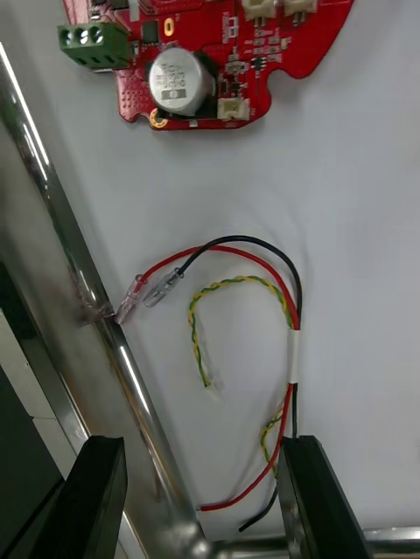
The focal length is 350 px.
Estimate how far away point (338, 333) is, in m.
0.138
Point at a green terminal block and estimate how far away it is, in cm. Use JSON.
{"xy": [95, 45], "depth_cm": 10.1}
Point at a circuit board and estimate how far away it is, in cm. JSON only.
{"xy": [241, 47], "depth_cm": 10.1}
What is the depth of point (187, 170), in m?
0.127
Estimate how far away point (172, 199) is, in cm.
13.1
